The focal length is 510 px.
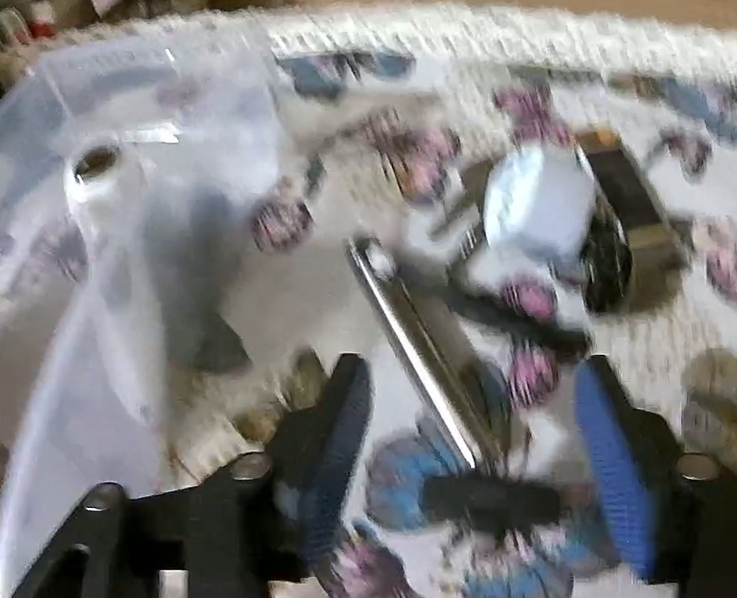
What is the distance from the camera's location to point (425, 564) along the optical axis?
5.89 inches

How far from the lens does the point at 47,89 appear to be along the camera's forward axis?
248mm

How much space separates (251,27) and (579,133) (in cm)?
16.6

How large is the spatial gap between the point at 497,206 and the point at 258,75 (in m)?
0.124

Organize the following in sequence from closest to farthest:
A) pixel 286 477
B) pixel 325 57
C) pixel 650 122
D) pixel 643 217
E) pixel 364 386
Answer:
pixel 286 477 < pixel 364 386 < pixel 643 217 < pixel 650 122 < pixel 325 57

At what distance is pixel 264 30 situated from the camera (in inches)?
8.04

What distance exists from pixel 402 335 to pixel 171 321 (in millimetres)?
104

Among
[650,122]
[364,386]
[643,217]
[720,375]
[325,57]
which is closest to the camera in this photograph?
[364,386]

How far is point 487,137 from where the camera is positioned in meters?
0.247

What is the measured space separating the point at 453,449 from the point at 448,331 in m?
0.047

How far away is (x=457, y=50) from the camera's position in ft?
0.935

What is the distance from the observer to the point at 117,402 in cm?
20.0

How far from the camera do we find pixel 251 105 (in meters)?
0.232

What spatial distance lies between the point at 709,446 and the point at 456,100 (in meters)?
0.215

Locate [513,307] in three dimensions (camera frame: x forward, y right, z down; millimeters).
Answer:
(194, 56, 4)

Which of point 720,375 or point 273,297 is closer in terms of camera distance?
point 720,375

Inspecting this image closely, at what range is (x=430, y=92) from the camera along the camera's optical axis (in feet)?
0.892

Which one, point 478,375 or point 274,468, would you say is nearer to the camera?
point 274,468

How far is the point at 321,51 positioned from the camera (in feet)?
0.980

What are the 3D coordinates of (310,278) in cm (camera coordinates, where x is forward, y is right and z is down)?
(21.8, -2.5, -0.8)

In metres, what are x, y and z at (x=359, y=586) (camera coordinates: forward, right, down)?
(0.149, -0.007, 0.093)

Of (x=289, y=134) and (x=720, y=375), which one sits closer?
(x=720, y=375)

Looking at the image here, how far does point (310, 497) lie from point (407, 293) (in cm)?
13.2
